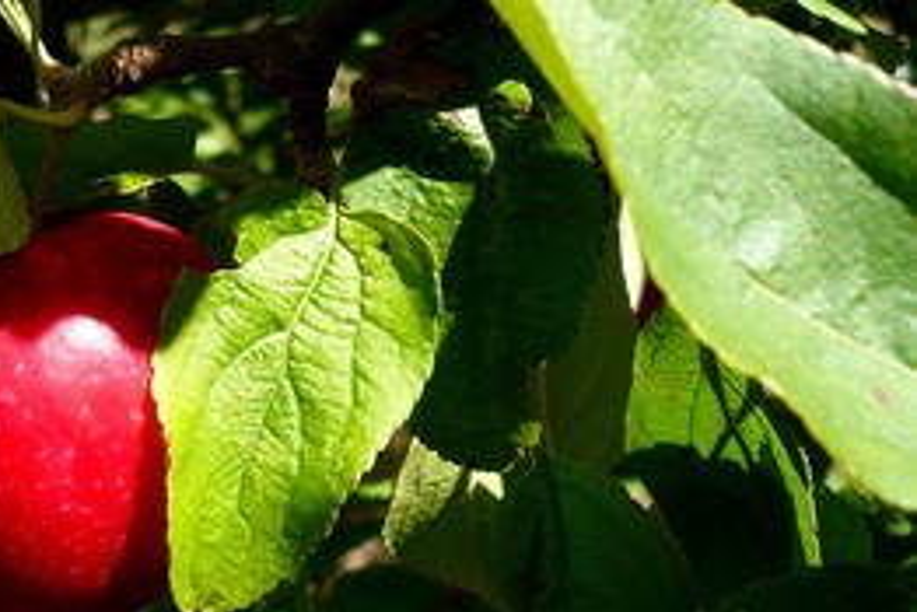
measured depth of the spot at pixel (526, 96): 47.8 centimeters
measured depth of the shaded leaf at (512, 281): 46.3 centimeters
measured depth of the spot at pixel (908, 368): 39.7 centimeters
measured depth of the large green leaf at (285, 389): 44.9 centimeters
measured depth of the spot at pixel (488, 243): 46.7 centimeters
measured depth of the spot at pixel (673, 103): 38.5 centimeters
